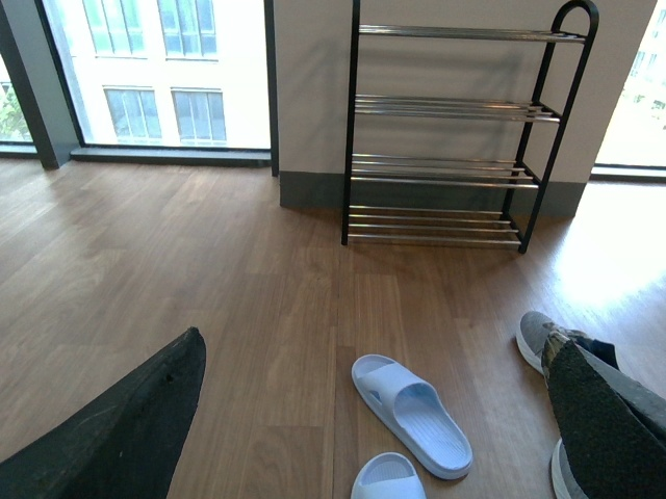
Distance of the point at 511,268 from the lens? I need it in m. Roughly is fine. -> ~1.05 metres.
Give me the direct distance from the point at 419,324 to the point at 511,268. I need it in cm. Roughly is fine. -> ~35 centimetres.
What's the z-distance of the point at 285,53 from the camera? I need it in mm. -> ~1083 millimetres.
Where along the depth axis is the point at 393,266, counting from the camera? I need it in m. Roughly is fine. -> ~1.04 metres.
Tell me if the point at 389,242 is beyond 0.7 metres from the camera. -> Yes.
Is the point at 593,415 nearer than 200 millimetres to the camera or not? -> Yes.
